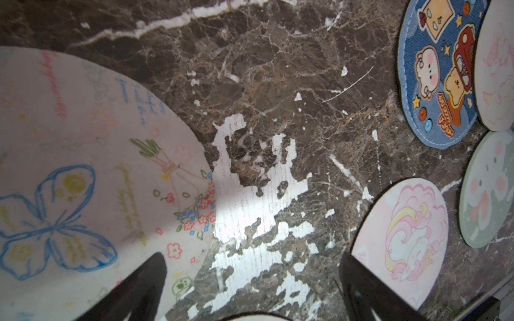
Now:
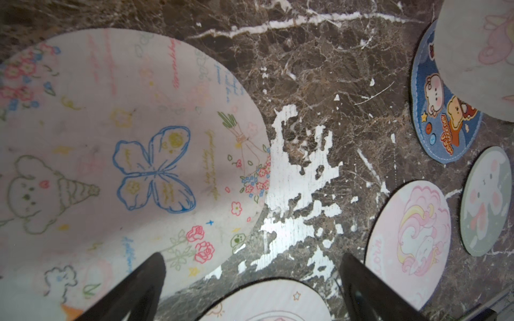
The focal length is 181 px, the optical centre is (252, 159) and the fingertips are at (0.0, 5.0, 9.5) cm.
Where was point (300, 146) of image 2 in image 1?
[253, 163]
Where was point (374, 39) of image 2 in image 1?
[343, 15]
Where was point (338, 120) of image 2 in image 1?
[302, 124]
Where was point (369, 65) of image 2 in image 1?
[339, 50]
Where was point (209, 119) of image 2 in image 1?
[120, 151]
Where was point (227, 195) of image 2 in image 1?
[160, 238]
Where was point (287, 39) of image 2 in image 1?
[221, 30]
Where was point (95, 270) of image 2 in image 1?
out of view
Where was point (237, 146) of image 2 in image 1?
[165, 178]
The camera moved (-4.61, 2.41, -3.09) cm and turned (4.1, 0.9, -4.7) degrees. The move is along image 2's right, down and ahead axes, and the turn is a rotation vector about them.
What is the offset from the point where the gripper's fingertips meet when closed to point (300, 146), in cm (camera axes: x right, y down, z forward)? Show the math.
Same point in image 1: (253, 163)
Lens distortion: small
Without the rotation = (253, 163) rotated by (-4.1, -0.9, 4.7) degrees = (249, 176)
Disparity in x = 249 - 300 = -51 px
Pixels from centre = 249 - 252 = -3 px
Depth = (focal length × move right - pixels from centre × move ahead) / disparity = (181 × (-4.61) - (-3) × (-3.09)) / (-51) = (-834.41 - 9.27) / (-51) = -843.68 / (-51) = 16.5 cm
Right of the camera = (x - centre x) × depth / focal length = (300 - 252) × 16.5 / 181 = 4.4 cm
Down from the camera = (y - centre y) × depth / focal length = (146 - 159) × 16.5 / 181 = -1.2 cm
From the fingertips = (right, down, depth) - fingertips = (4.4, -1.2, 16.5) - (0.0, 5.0, 9.5) = (4.4, -6.2, 7.0) cm
If I closed now, would that point be between the fingertips? no
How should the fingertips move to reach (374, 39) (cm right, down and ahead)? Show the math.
Same point in image 1: (343, 15)
Lens distortion: small
Without the rotation = (343, 15) rotated by (-4.1, -0.9, 4.7) degrees = (345, 43)
Disparity in x = 345 - 374 = -29 px
Pixels from centre = 345 - 252 = 93 px
Depth = (focal length × move right - pixels from centre × move ahead) / disparity = (181 × (-4.61) - 93 × (-3.09)) / (-29) = (-834.41 - (-287.37)) / (-29) = -547.04 / (-29) = 18.9 cm
Right of the camera ≈ 12.8 cm
Down from the camera ≈ -11.8 cm
From the fingertips = (right, down, depth) - fingertips = (12.8, -11.8, 18.9) - (0.0, 5.0, 9.5) = (12.8, -16.8, 9.4) cm
If I closed now, would that point be between the fingertips? no
